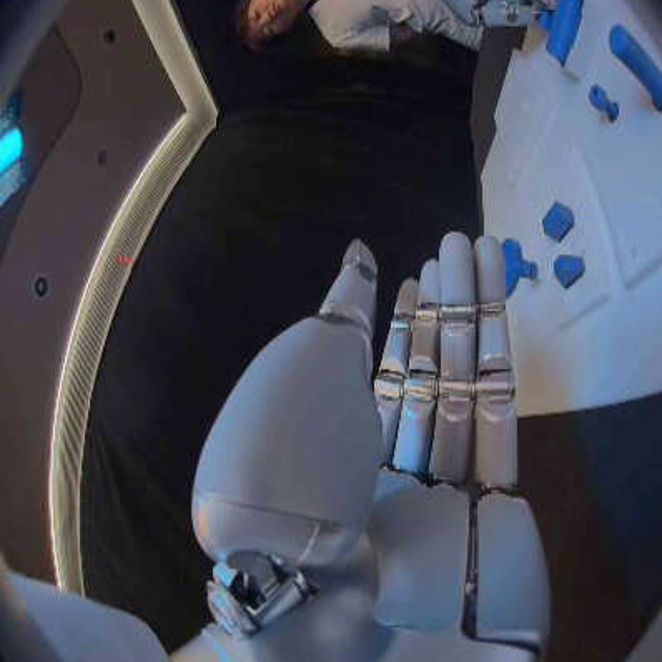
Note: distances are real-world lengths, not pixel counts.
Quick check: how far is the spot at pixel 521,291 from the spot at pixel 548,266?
56 mm

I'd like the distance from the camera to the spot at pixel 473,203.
637 mm

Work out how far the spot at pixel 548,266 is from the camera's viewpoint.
135 mm

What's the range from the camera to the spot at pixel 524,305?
177 mm

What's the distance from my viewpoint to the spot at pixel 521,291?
187 mm

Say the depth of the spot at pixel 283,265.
768 mm

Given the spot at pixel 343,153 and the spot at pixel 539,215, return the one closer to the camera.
the spot at pixel 539,215

